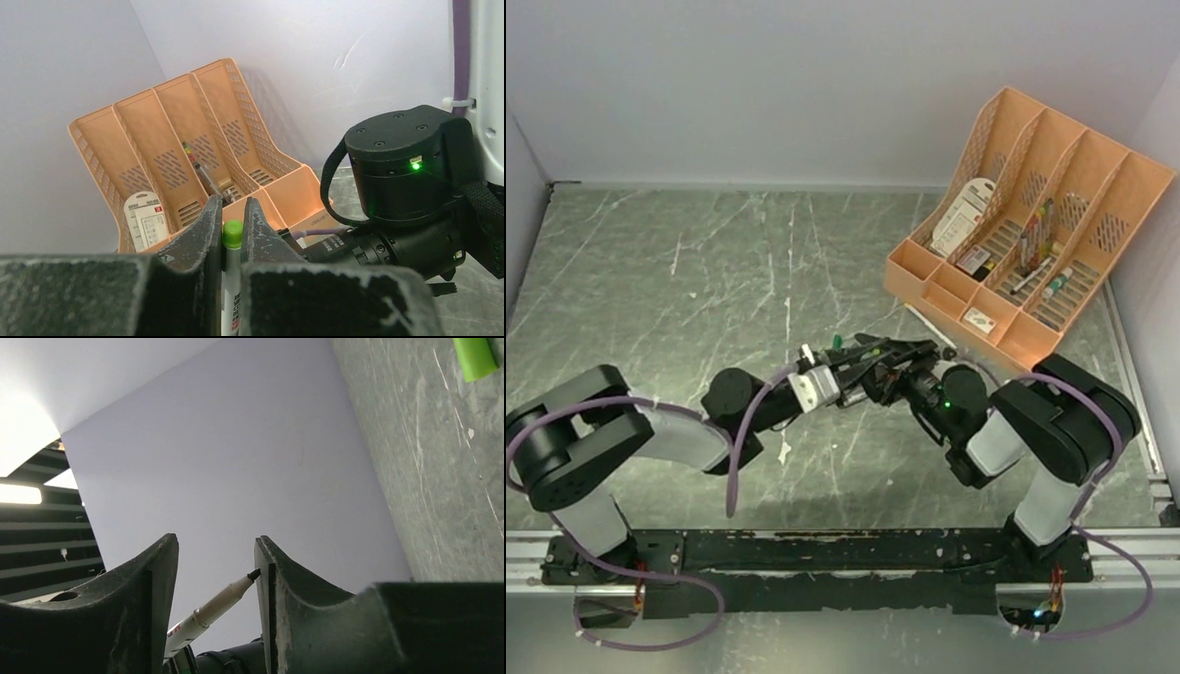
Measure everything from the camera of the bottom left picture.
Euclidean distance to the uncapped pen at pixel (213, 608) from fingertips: 1.2 inches
